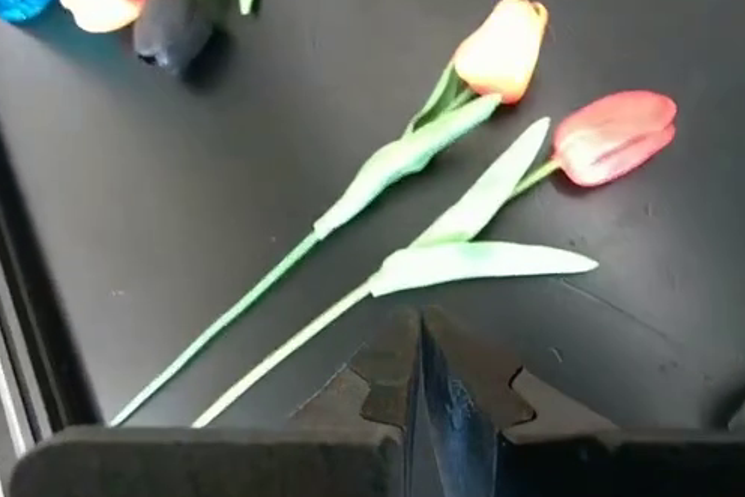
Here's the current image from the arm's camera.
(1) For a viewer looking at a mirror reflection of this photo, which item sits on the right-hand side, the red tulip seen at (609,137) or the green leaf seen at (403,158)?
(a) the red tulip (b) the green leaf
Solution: (b) the green leaf
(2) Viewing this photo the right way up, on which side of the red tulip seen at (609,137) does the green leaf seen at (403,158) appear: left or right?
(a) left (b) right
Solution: (a) left
